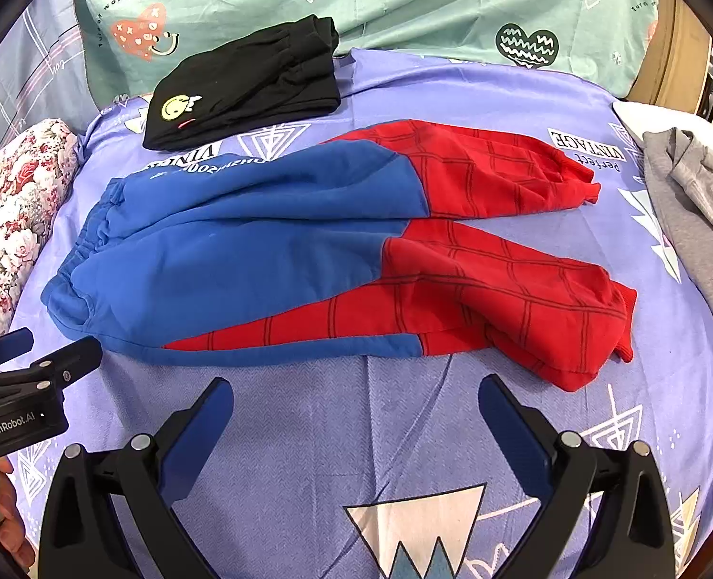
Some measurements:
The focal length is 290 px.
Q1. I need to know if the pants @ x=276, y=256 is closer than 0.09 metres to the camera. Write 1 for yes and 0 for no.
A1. 0

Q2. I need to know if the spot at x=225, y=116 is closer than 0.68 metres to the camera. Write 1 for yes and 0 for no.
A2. 1

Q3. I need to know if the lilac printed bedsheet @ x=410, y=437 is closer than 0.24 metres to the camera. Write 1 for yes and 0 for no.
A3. 1

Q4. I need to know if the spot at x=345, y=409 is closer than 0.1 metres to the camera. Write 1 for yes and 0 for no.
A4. 0

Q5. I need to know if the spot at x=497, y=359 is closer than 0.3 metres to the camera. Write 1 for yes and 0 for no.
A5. 1

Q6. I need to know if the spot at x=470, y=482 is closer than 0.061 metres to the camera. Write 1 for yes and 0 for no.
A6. 0

